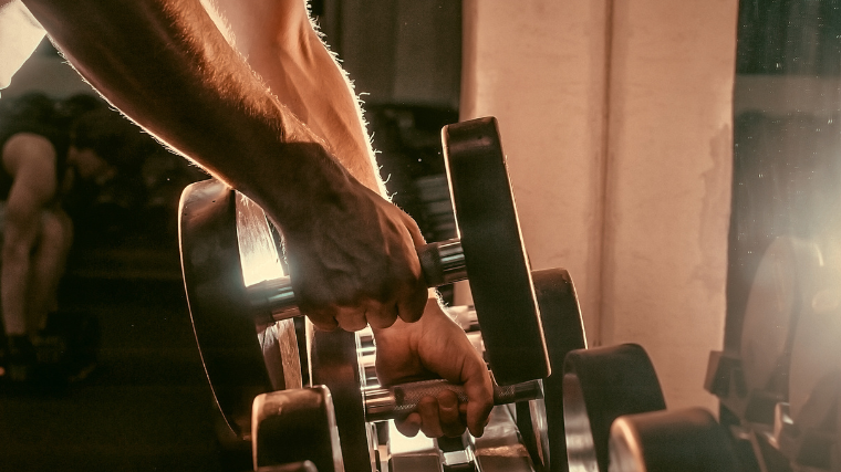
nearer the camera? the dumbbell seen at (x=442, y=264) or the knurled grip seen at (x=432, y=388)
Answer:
dumbbell
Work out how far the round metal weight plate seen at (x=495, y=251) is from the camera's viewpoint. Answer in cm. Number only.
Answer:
55.2
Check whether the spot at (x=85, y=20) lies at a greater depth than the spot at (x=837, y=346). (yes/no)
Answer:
no
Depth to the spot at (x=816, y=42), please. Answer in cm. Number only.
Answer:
104.8
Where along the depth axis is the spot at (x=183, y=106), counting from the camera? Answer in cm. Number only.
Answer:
52.4
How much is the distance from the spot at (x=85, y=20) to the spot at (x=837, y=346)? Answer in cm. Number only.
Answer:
83.1
